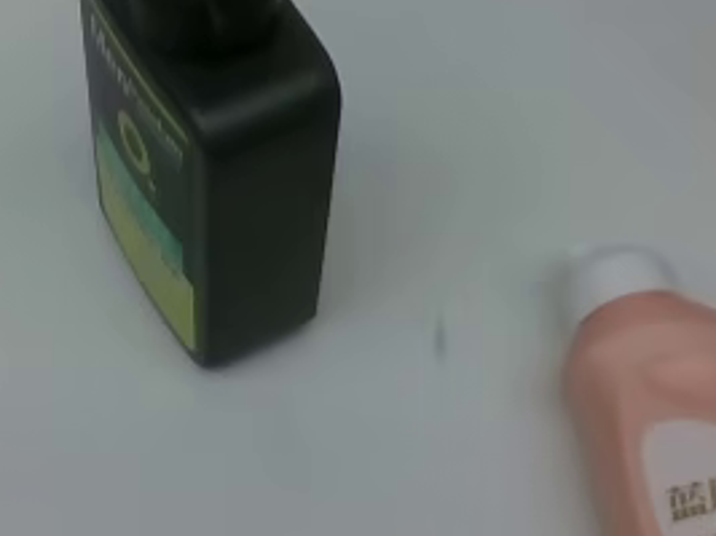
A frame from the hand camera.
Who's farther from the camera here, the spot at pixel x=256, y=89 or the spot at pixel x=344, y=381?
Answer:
spot at pixel x=344, y=381
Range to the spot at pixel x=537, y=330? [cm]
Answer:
44.1
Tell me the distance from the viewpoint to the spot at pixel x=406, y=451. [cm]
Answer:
41.9
